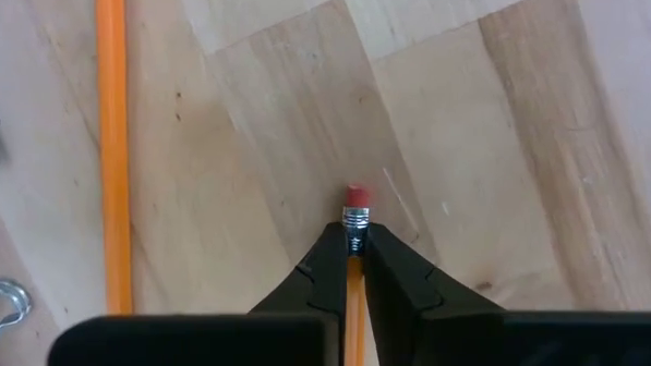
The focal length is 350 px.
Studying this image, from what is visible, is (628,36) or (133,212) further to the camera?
(133,212)

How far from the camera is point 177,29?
0.318 ft

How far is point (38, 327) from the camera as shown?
0.122 m

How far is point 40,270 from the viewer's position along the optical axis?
117mm

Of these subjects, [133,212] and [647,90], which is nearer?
[647,90]

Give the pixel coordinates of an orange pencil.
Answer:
(354,299)

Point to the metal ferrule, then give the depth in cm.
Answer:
(356,219), 10.0 cm

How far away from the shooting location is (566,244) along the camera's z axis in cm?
9.9

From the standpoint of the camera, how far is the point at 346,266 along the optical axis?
78 millimetres

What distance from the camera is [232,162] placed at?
103 millimetres

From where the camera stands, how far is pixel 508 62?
91 millimetres

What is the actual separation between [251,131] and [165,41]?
3.4cm

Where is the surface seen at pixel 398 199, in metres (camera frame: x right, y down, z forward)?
(0.021, 0.005, 0.101)

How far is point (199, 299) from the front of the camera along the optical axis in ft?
0.374

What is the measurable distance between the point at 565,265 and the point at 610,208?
0.064ft

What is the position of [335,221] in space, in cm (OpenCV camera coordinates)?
(0.3, 1.1, 10.4)

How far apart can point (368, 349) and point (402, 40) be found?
91 millimetres

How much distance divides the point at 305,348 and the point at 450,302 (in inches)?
1.47
